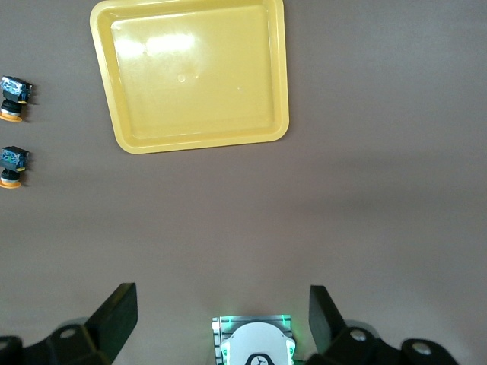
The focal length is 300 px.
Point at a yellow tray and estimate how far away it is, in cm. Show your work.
Pixel: (189, 71)
Endpoints: (102, 78), (286, 69)
Apparent size = sqrt((286 - 102)^2 + (78 - 69)^2) = 184 px
Actual size ≈ 33.8 cm
Distance from the camera = focal length * actual size / apparent size = 300 * 33.8 / 184 = 55.1 cm
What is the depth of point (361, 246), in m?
0.667
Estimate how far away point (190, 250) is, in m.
0.671
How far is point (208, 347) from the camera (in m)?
0.758
